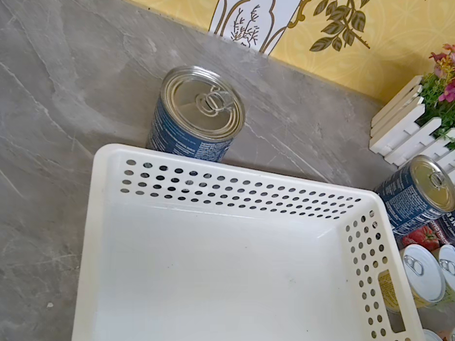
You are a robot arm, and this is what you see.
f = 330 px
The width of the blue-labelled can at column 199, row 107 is 85 mm.
